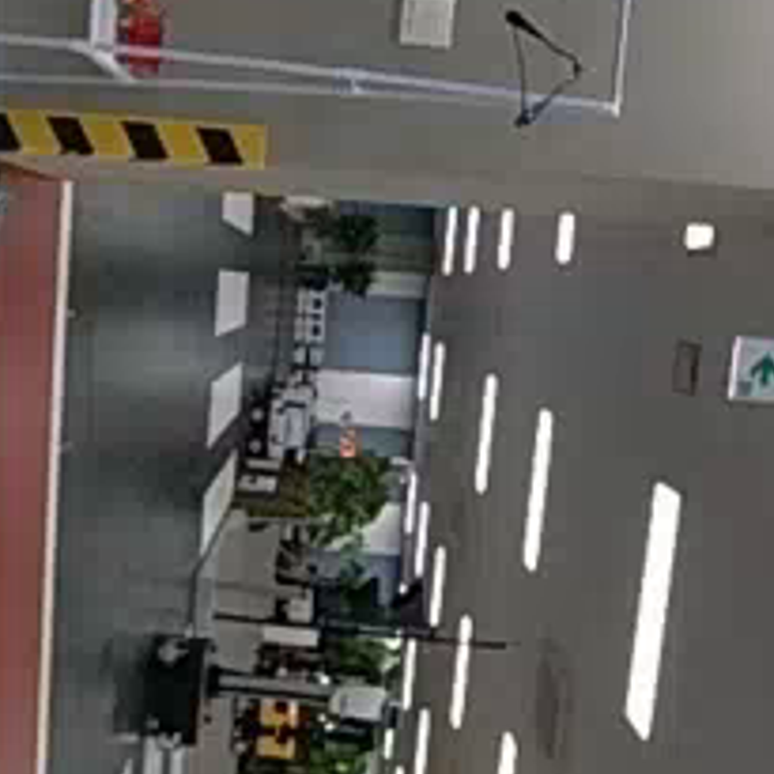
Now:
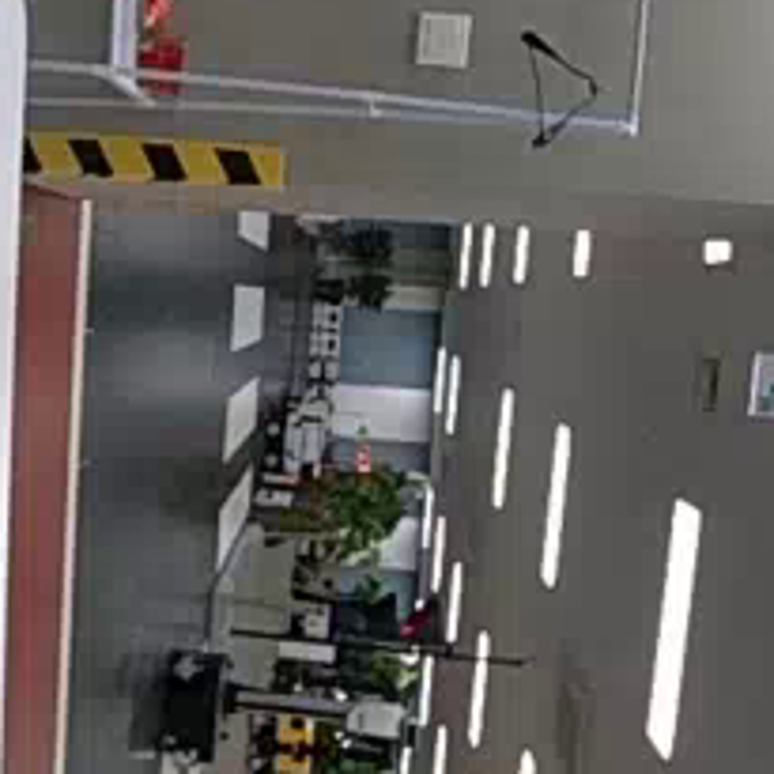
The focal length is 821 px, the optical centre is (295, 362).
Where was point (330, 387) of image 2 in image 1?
[314, 372]
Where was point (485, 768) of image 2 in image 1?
[467, 751]
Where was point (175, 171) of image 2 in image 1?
[156, 150]
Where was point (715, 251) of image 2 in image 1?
[697, 235]
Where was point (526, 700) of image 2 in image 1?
[508, 683]
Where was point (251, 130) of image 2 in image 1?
[233, 108]
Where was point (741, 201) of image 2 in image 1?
[725, 184]
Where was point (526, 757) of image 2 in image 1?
[507, 740]
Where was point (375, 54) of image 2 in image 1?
[358, 34]
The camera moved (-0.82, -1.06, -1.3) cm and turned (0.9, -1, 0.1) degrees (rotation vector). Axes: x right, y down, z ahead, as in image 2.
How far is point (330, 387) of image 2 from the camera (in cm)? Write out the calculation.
In image 1: (314, 372)
Lens distortion: small
With the camera's turn undone = (314, 372) rotated by (-0.9, 1, -0.1) degrees = (328, 385)
Shift in x = 328 − 330 = -2 px, too small to triangulate
Depth by eye ≈ 1084.6 cm
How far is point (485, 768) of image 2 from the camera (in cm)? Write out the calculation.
In image 1: (467, 751)
Lens distortion: small
With the camera's turn undone = (467, 751) rotated by (-0.9, 1, -0.1) degrees = (484, 768)
Shift in x = 484 − 485 = -1 px, too small to triangulate
Depth by eye ≈ 789.0 cm
